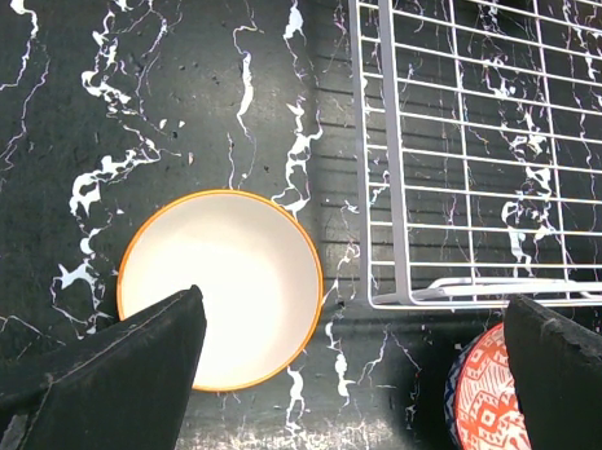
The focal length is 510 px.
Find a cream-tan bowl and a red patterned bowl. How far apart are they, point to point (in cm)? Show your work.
Cream-tan bowl: pixel (228, 242), depth: about 31.0 cm
Red patterned bowl: pixel (492, 433), depth: about 37.4 cm
Difference in the image plane: about 22.9 cm
Depth difference = 37.4 - 31.0 = 6.4 cm
Total distance = sqrt(difference in the image plane^2 + depth difference^2) = sqrt(22.9^2 + 6.4^2) = 23.8 cm
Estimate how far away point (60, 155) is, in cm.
30.6
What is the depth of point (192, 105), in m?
0.342
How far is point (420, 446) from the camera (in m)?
0.365
